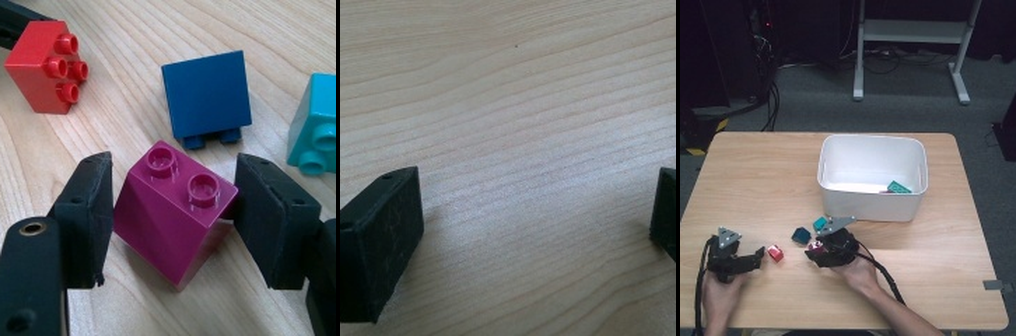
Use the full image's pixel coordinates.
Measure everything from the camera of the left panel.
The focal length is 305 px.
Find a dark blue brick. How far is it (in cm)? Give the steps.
Location: (206, 96)
Endpoints: (168, 108), (248, 94)
Apparent size = √((248 − 168)² + (108 − 94)²) = 81 px
Physical size ≈ 3.1 cm
Distance = focal length × physical size / apparent size = 305 × 3.1 / 81 = 11.7 cm
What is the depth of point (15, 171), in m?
0.141
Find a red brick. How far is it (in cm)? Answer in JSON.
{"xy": [42, 69], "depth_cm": 13.0}
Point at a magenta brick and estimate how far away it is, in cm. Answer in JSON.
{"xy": [171, 213], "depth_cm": 7.7}
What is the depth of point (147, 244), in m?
0.086
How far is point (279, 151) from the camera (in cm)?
12.6
